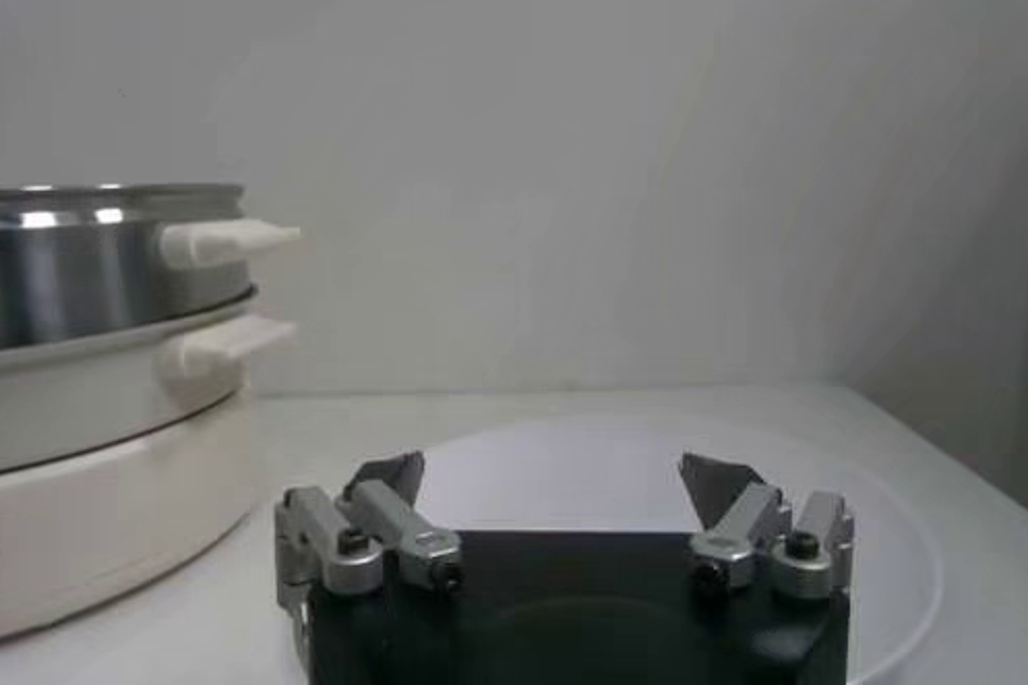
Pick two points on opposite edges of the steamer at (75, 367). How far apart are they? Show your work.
Real size ≈ 20.7 cm
Edges: (75, 189), (75, 613)
Apparent size = 613 - 189 = 424 px
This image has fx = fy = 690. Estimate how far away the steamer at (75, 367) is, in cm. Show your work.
Depth = focal length · real size / apparent size = 690 · 20.7 / 424 = 33.7 cm
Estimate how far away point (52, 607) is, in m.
0.328
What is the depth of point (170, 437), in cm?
36.9
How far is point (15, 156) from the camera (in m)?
0.704
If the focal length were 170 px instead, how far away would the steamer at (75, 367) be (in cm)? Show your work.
Depth = focal length · real size / apparent size = 170 · 20.7 / 424 = 8.3 cm
